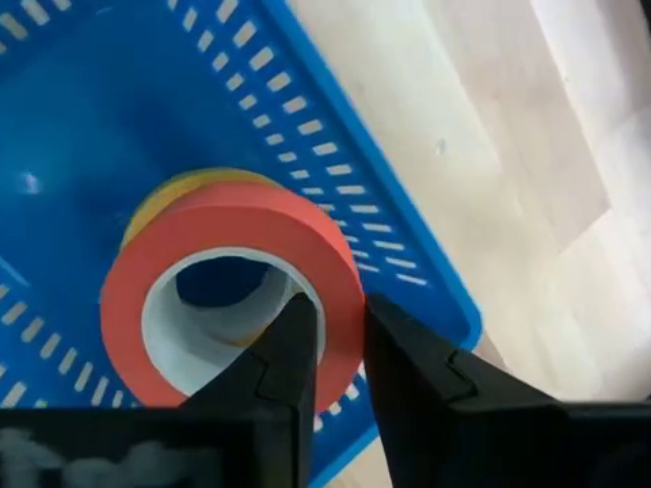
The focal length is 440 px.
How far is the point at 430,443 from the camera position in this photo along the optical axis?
66 millimetres

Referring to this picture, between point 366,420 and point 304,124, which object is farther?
point 366,420

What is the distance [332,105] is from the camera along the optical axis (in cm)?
14.0

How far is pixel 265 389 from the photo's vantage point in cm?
6.2

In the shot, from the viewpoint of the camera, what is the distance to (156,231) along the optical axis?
9.6 cm

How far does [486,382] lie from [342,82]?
125 mm

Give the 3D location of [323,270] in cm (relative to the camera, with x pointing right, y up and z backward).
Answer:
(-0.1, -0.6, -9.9)

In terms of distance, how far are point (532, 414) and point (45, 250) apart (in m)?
0.143

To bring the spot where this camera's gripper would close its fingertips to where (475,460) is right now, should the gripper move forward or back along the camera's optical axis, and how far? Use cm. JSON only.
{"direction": "back", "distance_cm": 5.7}

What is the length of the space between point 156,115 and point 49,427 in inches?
4.85

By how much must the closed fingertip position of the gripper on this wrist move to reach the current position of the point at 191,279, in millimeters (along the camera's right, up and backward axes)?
(-52, 6, -44)

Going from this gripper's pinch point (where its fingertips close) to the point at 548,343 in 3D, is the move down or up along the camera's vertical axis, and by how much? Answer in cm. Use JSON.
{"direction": "down", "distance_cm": 3.1}

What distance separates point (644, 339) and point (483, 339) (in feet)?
0.365

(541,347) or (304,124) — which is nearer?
(304,124)

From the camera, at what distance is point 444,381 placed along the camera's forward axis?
0.214ft

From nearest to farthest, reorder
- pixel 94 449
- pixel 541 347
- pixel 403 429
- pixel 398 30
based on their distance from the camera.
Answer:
pixel 94 449 < pixel 403 429 < pixel 398 30 < pixel 541 347

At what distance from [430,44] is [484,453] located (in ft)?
0.518

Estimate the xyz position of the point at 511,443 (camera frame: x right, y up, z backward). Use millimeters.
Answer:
(19, -20, -46)

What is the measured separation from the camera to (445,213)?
0.616 feet

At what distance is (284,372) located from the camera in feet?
0.221

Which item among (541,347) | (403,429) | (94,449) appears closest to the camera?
(94,449)

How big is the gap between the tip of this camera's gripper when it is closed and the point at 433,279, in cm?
7.2

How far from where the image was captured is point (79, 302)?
14.2cm

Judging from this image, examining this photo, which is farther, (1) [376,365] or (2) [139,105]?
(2) [139,105]

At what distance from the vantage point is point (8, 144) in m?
0.126

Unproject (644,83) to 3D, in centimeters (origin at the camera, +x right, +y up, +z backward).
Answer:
(15.1, 7.6, -21.4)
